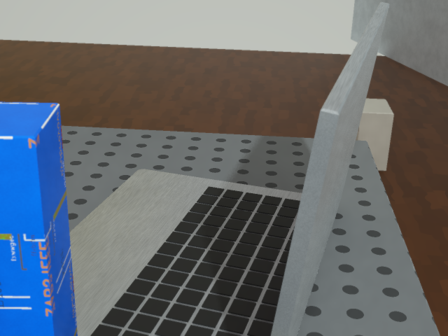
point <74, 75> range from camera ... 4.05 m
Euclidean point <260, 290>–the laptop located at <219, 236> ... 0.08 m
point <132, 61> camera distance ... 4.40 m
closer to camera (point <260, 290> vs point <218, 191>) ... point <260, 290>
